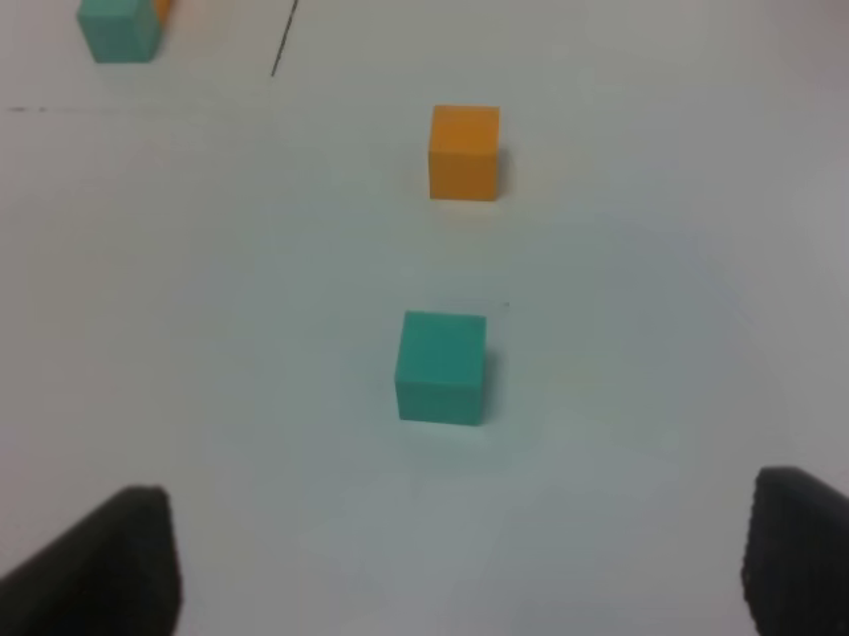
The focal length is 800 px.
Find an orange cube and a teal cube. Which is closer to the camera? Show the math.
Orange cube: at (464, 151), depth ≈ 45.5 cm
Teal cube: at (441, 367), depth ≈ 37.0 cm
Compare the depths: 37.0 < 45.5
Answer: teal cube
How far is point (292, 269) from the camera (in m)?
0.459
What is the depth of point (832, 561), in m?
0.097
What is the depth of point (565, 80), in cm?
55.5
